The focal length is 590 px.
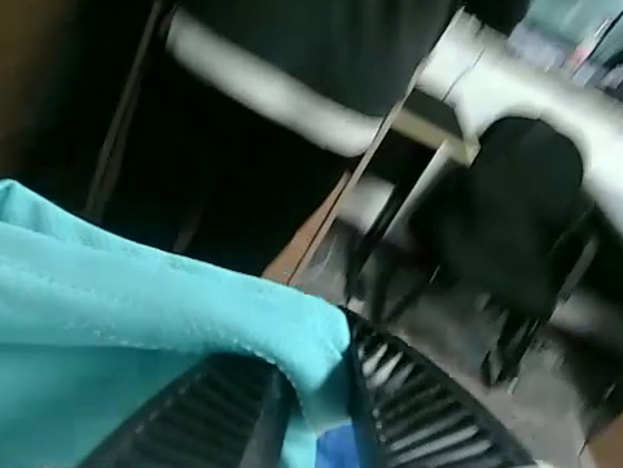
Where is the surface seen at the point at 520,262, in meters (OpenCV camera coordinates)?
(0.656, 0.090, 1.827)

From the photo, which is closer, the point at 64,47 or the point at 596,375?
the point at 64,47

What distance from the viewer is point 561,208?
1.849 metres

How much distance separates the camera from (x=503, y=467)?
8.4cm

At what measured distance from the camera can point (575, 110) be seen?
6.628ft

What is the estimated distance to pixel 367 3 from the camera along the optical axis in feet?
2.790

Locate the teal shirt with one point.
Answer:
[75, 311]

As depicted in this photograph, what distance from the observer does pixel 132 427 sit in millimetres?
94

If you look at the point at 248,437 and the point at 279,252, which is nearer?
the point at 248,437

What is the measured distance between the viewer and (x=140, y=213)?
3.850ft

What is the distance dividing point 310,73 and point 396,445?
0.859 meters

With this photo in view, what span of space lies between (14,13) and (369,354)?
148.6 centimetres

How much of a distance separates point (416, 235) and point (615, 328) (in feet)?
2.633

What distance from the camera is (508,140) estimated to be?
6.098ft

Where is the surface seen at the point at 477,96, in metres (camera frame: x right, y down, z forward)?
(0.588, -0.488, 2.059)

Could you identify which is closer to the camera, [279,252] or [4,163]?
[279,252]

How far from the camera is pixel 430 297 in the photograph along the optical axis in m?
2.212

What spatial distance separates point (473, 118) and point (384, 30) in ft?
4.319
